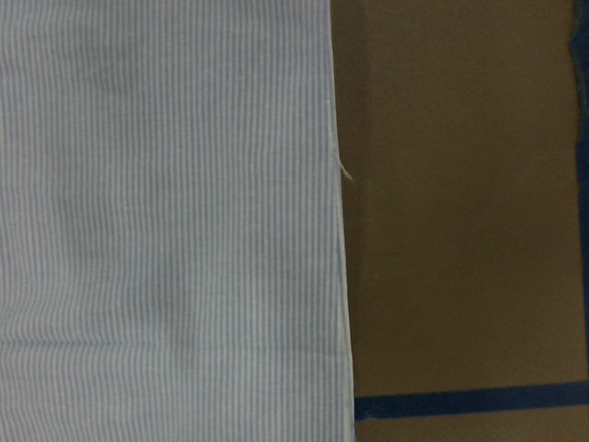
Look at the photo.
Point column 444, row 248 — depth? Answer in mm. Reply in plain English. The z-distance from the camera to point column 444, row 248 is 173 mm.
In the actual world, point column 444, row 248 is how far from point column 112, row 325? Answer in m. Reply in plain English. From point column 444, row 248 to point column 112, row 325 it is 0.143 m.
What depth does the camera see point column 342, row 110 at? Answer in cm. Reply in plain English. Along the camera's viewing axis, point column 342, row 110 is 17.2 cm out.
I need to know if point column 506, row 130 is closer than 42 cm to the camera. yes
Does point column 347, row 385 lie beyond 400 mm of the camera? no
